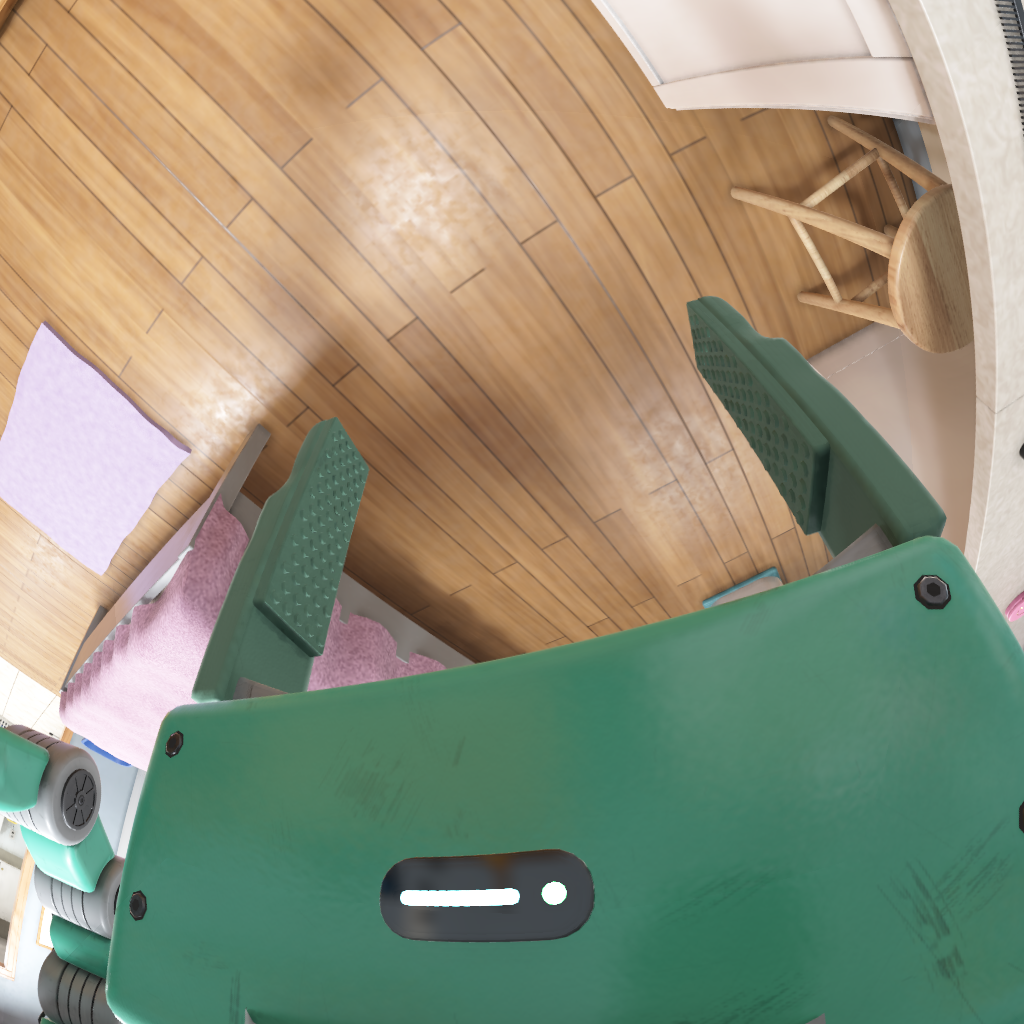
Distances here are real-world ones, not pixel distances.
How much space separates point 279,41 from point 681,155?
821 mm

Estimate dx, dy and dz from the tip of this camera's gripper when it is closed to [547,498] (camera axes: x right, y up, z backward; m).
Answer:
(0.096, 0.002, -1.249)

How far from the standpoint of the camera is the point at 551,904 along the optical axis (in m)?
0.032

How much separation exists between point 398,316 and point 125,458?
3.130 ft

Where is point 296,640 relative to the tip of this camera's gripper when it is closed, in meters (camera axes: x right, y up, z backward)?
(-0.048, -0.063, 0.039)

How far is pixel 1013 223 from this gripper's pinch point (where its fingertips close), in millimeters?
378

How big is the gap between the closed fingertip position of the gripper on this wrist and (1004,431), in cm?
46.8

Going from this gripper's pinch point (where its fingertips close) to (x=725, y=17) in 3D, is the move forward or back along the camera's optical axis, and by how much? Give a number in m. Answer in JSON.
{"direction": "forward", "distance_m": 0.176}

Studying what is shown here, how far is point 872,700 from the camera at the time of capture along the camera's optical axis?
0.034 m

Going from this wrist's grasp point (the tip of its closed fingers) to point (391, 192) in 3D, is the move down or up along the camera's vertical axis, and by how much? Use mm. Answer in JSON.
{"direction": "up", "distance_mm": 589}

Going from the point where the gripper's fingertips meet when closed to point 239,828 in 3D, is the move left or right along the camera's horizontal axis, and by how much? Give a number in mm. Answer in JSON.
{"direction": "left", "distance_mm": 31}

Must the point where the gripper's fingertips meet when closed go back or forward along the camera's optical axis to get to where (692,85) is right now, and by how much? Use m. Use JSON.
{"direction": "forward", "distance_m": 0.363}

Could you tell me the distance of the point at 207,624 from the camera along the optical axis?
85.3cm

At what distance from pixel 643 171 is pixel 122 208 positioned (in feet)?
3.719

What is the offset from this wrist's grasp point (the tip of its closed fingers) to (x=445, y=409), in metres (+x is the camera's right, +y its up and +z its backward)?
(-0.159, 0.208, -1.050)

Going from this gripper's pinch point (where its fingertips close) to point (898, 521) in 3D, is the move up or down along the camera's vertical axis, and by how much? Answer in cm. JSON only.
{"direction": "down", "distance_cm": 3.7}

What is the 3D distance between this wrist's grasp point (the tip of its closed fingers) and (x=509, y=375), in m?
1.035

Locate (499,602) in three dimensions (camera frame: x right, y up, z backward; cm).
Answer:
(-4.2, -30.2, -168.8)

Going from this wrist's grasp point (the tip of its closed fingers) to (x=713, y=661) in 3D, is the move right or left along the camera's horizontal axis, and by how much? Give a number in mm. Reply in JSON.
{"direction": "right", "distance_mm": 18}

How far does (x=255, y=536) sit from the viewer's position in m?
0.112
